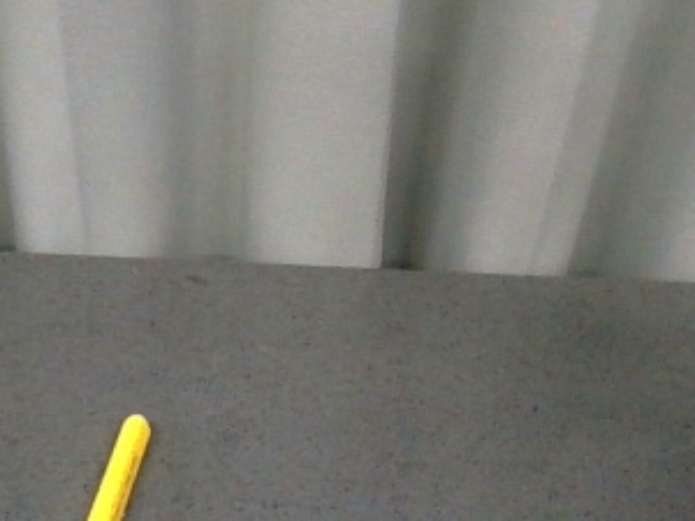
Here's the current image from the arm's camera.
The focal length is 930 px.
**What's the depth of the point at 35,348 in this frame? Measure in inches. Format: JSON**
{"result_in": 21.8}

**how far is it the point at 193,448 to the point at 35,348
Measure in inches. Format: JSON**
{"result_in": 5.3}

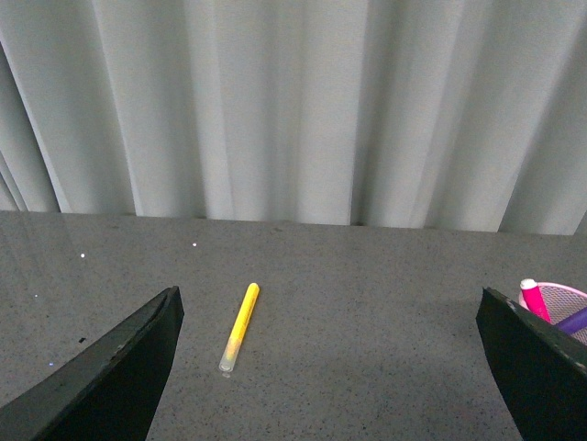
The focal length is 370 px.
**What's the depth of the point at 68,105 in this frame? Measure in inches. Format: JSON**
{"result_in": 22.7}

**how far is it the point at 117,148 to the point at 266,309
Measure in inches. Format: JSON**
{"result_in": 15.5}

